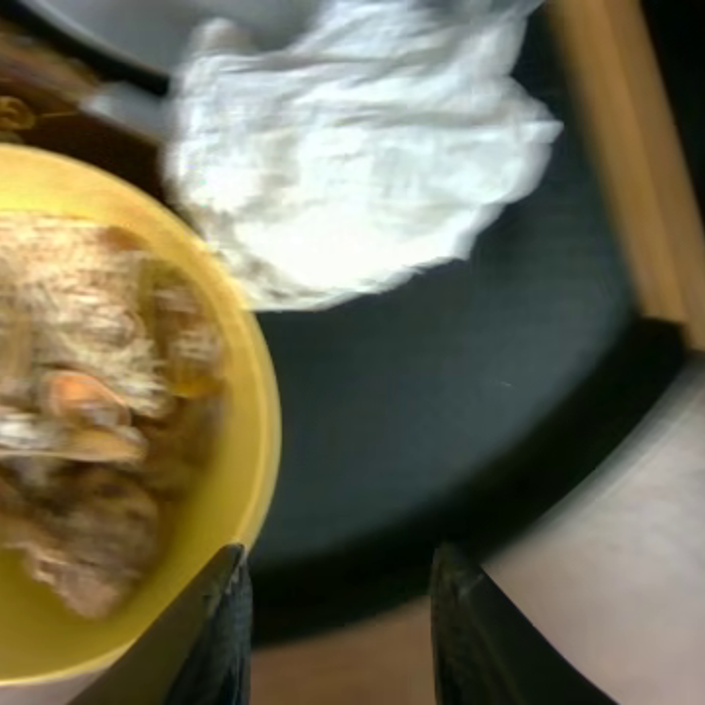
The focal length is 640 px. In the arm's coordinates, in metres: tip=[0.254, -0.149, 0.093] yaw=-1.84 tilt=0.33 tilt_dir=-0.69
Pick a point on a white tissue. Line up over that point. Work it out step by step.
White tissue: at (365, 138)
Where the gripper would land: (299, 415)
Error right in the image: about 0.009 m
Error up in the image: about 0.070 m
Image right, in the arm's axes = (cos(yaw), sin(yaw)) = (cos(-1.84), sin(-1.84)) = (-0.266, -0.964)
Image up, in the arm's axes = (-sin(yaw), cos(yaw)) = (0.964, -0.266)
Move = error right * image right + error up * image up = 0.009 * (-0.266, -0.964) + 0.070 * (0.964, -0.266) = (0.065, -0.027) m
Target = tip + move = (0.254, -0.149) + (0.065, -0.027) = (0.319, -0.176) m
Length of the move = sqrt(0.065^2 + (-0.027)^2) = 0.070 m
Already lined up (within 0.02 m)? 0.070 >= 0.02, so no
